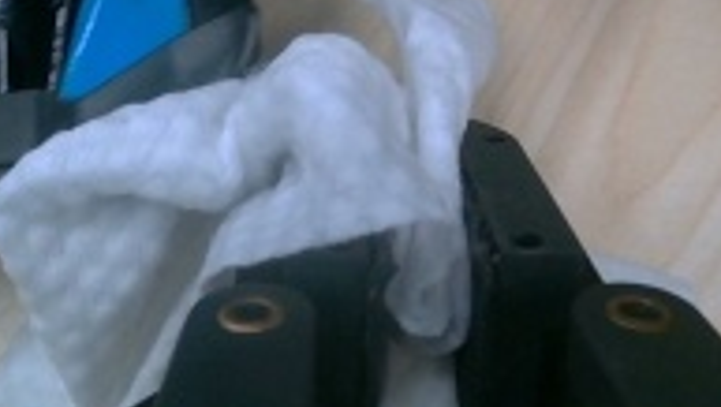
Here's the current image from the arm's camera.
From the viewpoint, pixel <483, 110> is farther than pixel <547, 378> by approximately 0.047 metres.
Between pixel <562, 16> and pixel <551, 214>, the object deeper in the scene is pixel <562, 16>.
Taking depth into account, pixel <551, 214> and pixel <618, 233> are 0.046 metres apart.
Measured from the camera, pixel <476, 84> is 0.093 metres away.
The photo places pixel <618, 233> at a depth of 0.119 metres.
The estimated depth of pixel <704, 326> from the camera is 0.068 metres.
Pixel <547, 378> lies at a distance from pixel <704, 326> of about 0.014 metres.
